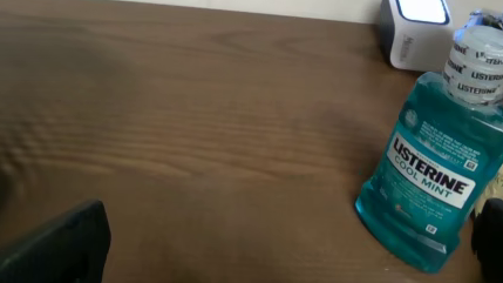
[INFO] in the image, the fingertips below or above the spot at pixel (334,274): above
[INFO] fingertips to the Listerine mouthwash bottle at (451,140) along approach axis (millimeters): 112
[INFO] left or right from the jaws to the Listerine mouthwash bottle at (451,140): right
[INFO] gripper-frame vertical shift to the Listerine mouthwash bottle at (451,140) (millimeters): down 52
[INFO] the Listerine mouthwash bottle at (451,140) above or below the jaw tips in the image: above
